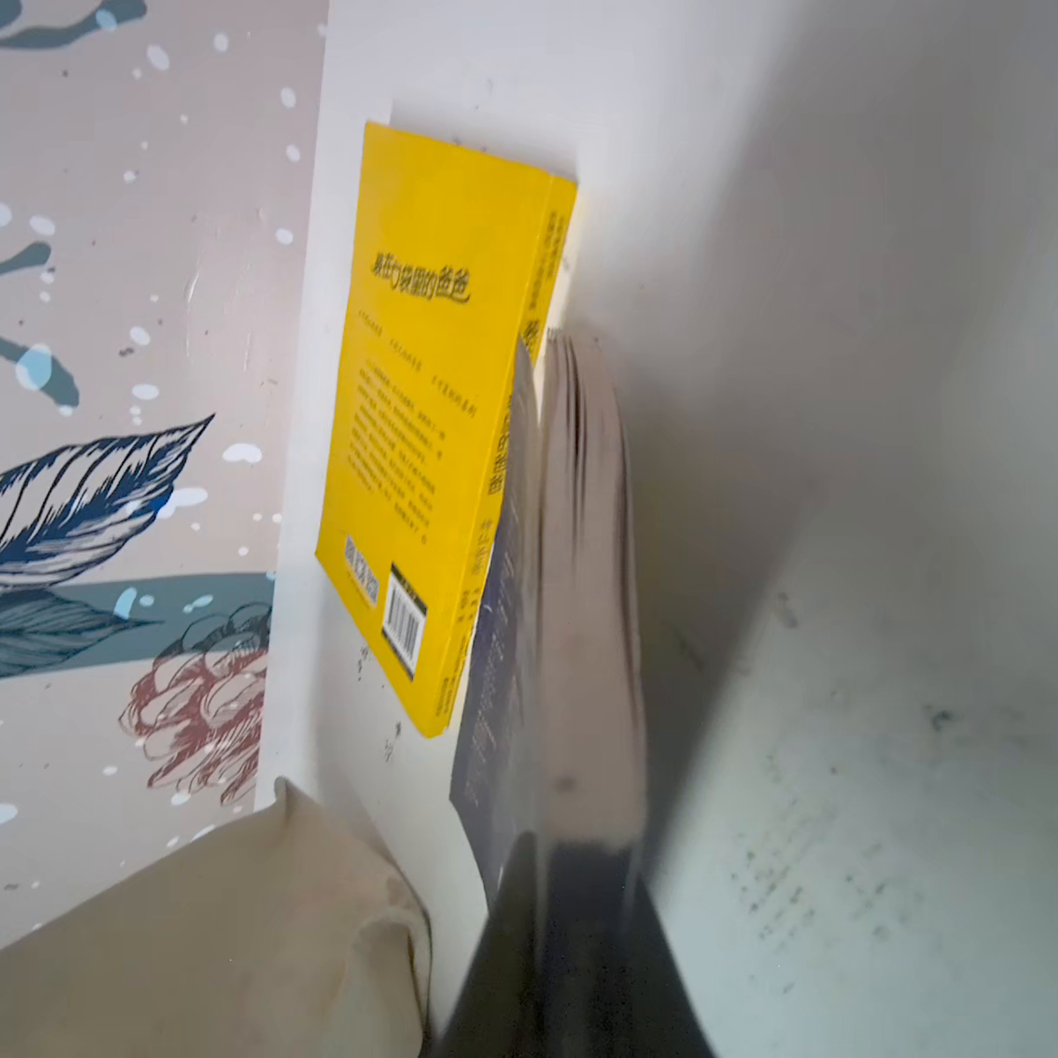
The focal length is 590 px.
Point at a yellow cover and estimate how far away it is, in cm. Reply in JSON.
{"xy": [460, 214], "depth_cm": 20.8}
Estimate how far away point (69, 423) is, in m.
0.416
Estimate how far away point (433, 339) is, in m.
0.228
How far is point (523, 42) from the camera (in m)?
0.197
